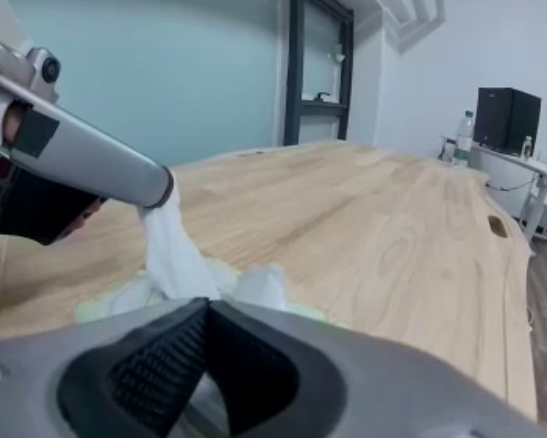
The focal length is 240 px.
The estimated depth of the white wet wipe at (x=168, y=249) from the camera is 4.8in.
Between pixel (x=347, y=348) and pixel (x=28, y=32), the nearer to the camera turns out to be pixel (x=347, y=348).
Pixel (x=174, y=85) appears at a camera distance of 32.8in.
